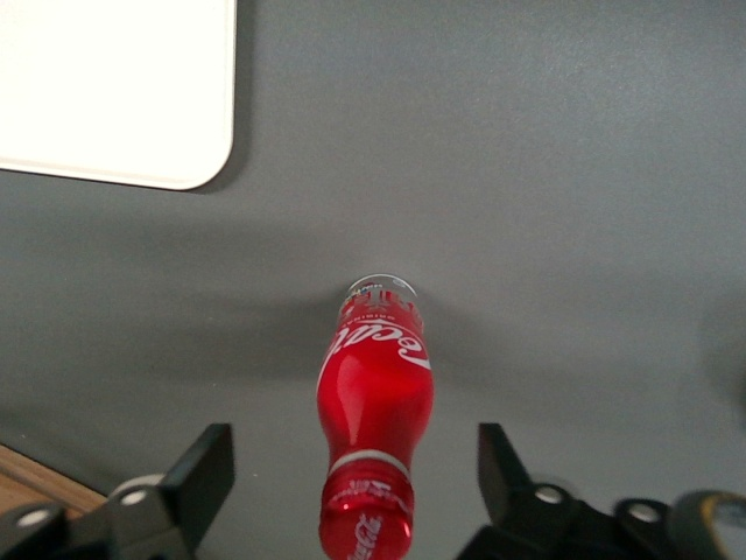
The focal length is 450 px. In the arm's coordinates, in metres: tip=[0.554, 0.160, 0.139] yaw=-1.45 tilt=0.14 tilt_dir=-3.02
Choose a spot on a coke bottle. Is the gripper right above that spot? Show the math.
Coke bottle: pixel (373, 415)
Spot straight below the gripper: (350, 434)
Gap right in the picture ~ 0.008 m
Gap up in the picture ~ 0.004 m
Picture right, in the arm's axes = (cos(yaw), sin(yaw)) = (cos(-1.45), sin(-1.45)) = (0.121, -0.993)
Picture up, in the arm's axes = (-sin(yaw), cos(yaw)) = (0.993, 0.121)
Move = gap right * picture right + gap up * picture up = 0.008 * (0.121, -0.993) + 0.004 * (0.993, 0.121) = (0.005, -0.007) m
Goal = tip + move = (0.554, 0.160) + (0.005, -0.007) = (0.559, 0.153) m
Length of the move = sqrt(0.005**2 + (-0.007)**2) = 0.009 m
Lined up (within 0.02 m)? 0.009 < 0.02, so yes
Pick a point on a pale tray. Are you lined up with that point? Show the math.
Pale tray: pixel (129, 95)
Spot straight below the gripper: (350, 434)
Gap right in the picture ~ -0.132 m
Gap up in the picture ~ 0.131 m
Picture right, in the arm's axes = (cos(yaw), sin(yaw)) = (cos(-1.45), sin(-1.45)) = (0.121, -0.993)
Picture up, in the arm's axes = (-sin(yaw), cos(yaw)) = (0.993, 0.121)
Move = gap right * picture right + gap up * picture up = -0.132 * (0.121, -0.993) + 0.131 * (0.993, 0.121) = (0.114, 0.147) m
Goal = tip + move = (0.554, 0.160) + (0.114, 0.147) = (0.668, 0.307) m
Length of the move = sqrt(0.114**2 + 0.147**2) = 0.186 m
Lined up (within 0.02 m)? 0.186 >= 0.02, so no
